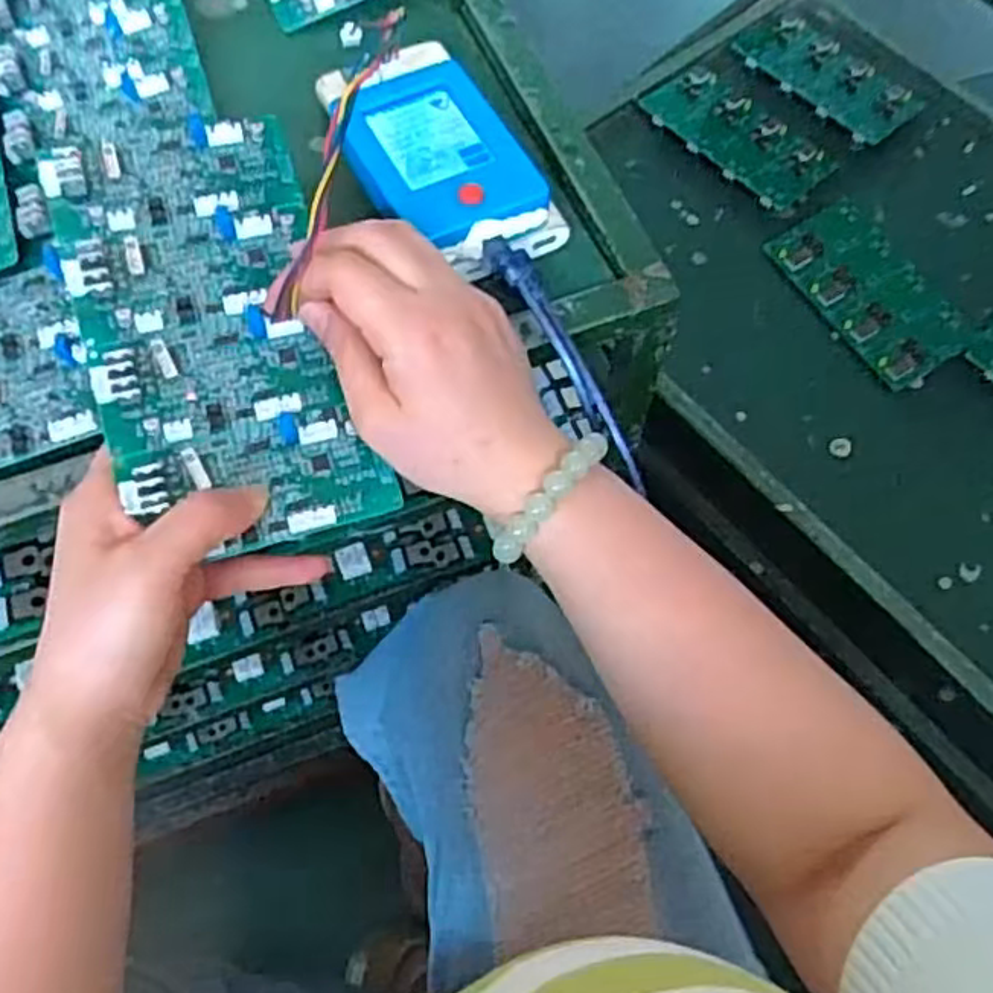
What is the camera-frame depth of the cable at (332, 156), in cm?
36.2
